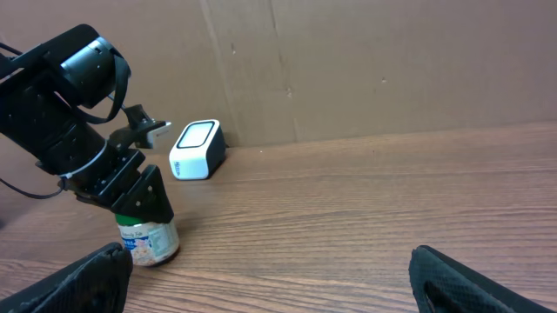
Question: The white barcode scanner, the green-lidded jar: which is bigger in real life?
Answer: The white barcode scanner.

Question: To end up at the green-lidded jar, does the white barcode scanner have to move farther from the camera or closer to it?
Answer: Closer.

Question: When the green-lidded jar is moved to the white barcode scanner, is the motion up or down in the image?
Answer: Up.

